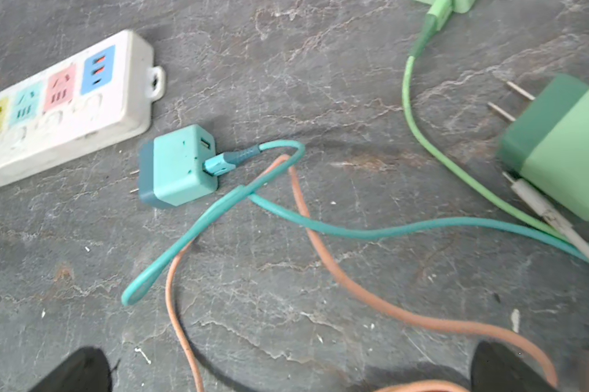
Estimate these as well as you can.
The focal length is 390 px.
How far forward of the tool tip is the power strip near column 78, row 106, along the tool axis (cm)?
~21.9 centimeters

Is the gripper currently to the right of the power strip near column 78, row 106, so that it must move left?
yes

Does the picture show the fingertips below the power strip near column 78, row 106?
yes

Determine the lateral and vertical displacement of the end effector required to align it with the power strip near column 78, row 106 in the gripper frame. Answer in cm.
left 16.7 centimeters / down 2.4 centimeters

